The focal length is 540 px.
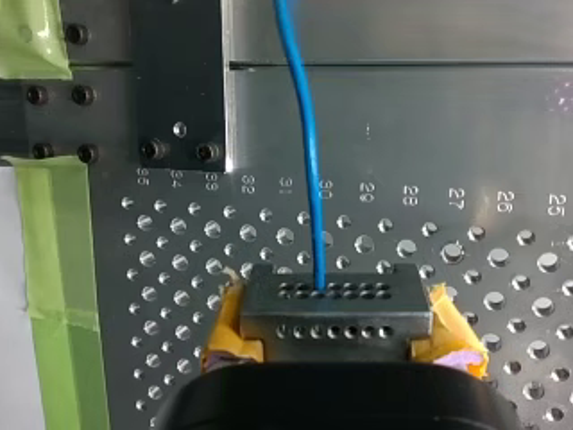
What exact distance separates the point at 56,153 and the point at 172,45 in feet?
0.311

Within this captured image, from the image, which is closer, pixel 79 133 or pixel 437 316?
pixel 437 316

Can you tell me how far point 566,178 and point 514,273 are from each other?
4.5 centimetres

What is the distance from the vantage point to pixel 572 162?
212 mm

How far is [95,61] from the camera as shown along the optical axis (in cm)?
28.3

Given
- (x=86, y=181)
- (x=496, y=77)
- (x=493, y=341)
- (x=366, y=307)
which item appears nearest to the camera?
(x=366, y=307)

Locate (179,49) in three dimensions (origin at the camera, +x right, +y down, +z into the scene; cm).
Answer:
(-5.0, -7.8, 26.1)

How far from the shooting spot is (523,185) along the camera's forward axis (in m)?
0.220

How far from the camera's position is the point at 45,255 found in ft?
1.059

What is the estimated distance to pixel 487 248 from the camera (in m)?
0.230

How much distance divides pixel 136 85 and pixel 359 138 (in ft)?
0.377

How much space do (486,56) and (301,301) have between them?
150 millimetres

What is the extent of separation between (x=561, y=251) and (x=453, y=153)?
0.061 m

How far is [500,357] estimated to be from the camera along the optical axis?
237mm

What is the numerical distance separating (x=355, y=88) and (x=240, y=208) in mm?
82

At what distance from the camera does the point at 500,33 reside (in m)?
0.212

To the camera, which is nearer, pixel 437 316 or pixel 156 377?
pixel 437 316

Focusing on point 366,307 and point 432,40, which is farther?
point 432,40

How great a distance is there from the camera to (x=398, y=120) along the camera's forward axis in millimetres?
234

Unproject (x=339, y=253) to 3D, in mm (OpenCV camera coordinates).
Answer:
(25, 18, 256)

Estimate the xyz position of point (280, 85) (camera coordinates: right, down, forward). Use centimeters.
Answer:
(-0.3, -6.0, 25.0)

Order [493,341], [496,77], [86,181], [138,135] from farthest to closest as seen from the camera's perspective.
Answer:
[86,181] > [138,135] > [493,341] > [496,77]

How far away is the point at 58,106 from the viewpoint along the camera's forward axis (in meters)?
0.297
